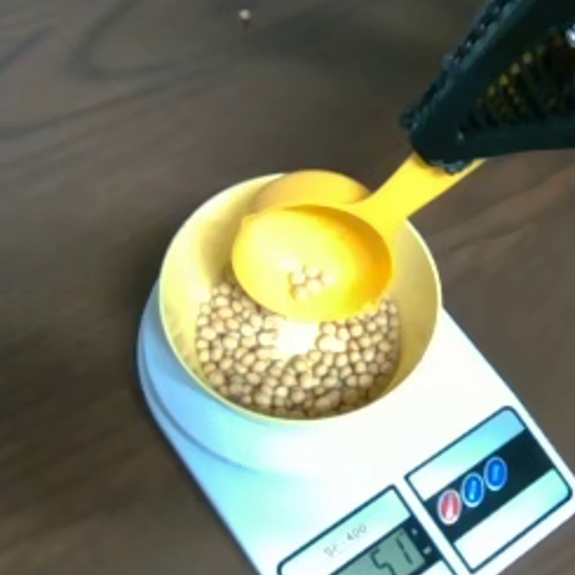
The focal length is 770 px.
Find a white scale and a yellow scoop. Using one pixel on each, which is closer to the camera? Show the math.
White scale: at (383, 505), depth: about 35.5 cm
Yellow scoop: at (315, 242), depth: about 30.1 cm
Comparison: 30.1 < 35.5
Answer: yellow scoop
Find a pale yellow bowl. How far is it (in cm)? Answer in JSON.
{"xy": [195, 268], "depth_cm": 33.9}
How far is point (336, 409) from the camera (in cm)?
34.1
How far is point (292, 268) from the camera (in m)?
0.308
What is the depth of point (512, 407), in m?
0.382
